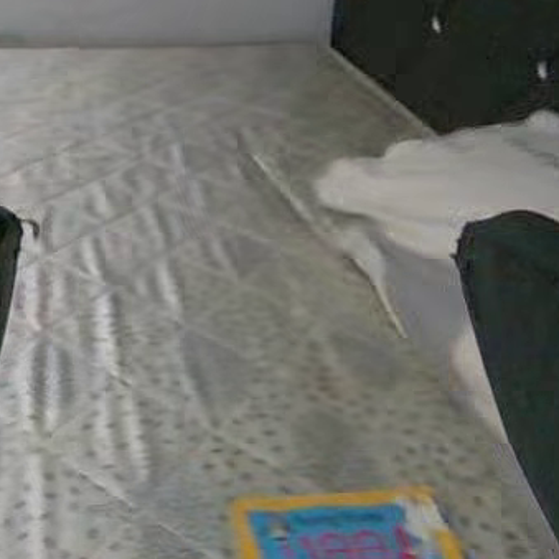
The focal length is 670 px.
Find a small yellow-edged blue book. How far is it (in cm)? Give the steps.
Position in the image: (358, 546)
Edge pixels: (234, 544), (459, 544)
Apparent size = 459 - 234 = 225 px
Real size ≈ 16.3 cm
Depth = focal length · real size / apparent size = 670 · 16.3 / 225 = 48.5 cm
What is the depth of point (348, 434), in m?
0.563
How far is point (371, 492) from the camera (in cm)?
51.3
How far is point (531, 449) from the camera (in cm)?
8.6
